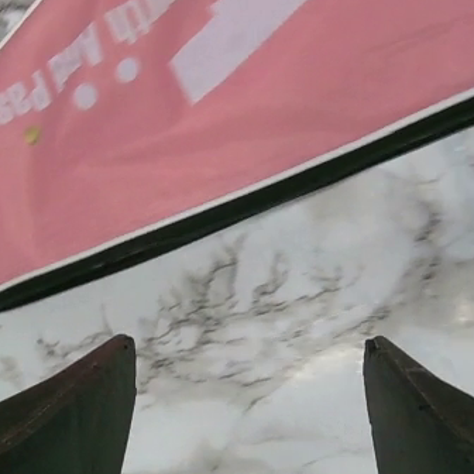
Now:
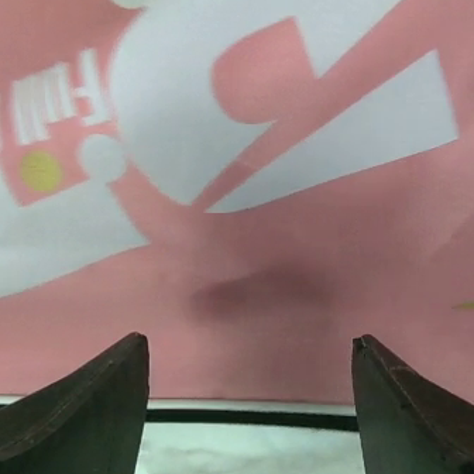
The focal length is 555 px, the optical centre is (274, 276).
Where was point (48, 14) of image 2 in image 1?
out of view
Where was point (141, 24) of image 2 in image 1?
out of view
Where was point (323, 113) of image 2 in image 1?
out of view
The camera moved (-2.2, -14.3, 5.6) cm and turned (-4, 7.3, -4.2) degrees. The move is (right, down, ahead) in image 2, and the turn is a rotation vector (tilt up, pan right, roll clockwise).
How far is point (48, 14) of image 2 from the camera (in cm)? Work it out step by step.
In image 1: out of view, so can't triangulate
Depth ≈ 17.5 cm
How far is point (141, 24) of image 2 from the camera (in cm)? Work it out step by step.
In image 1: out of view, so can't triangulate
Depth ≈ 17.0 cm
